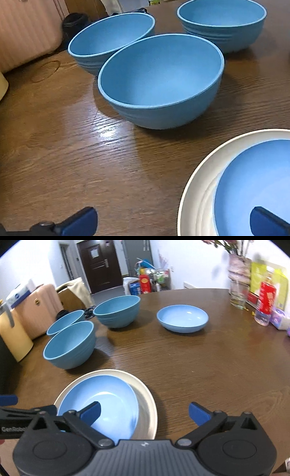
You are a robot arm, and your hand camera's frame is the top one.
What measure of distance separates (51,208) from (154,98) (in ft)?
0.662

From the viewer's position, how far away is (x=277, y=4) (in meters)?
0.532

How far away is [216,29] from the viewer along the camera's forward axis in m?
0.328

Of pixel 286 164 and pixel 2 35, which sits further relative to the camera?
pixel 2 35

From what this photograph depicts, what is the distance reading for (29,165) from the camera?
32.6 cm

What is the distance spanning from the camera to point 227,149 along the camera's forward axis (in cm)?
23.6

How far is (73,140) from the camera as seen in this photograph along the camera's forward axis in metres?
0.336

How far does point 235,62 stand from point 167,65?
0.124m

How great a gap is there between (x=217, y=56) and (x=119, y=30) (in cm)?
23.4

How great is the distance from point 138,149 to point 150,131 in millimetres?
30

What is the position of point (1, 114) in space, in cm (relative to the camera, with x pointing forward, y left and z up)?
(44.9, 30.9, 1.7)

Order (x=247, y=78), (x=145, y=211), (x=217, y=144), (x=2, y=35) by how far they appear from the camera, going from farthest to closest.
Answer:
(x=2, y=35), (x=247, y=78), (x=217, y=144), (x=145, y=211)

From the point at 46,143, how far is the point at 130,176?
0.157m

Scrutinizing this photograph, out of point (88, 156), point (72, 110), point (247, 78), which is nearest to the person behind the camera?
point (88, 156)

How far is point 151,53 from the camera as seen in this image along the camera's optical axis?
342 mm

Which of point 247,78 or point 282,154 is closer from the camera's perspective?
point 282,154

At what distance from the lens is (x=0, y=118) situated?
17.29 inches

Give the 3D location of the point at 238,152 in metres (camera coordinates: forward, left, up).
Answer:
(0.235, -0.097, -0.034)

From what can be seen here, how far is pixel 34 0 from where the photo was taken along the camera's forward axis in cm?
45.3

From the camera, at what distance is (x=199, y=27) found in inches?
13.44

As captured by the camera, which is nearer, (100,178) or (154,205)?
(154,205)

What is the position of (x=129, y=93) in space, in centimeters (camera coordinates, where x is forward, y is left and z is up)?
(33.4, 2.2, 3.4)

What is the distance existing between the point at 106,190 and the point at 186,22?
0.273 metres
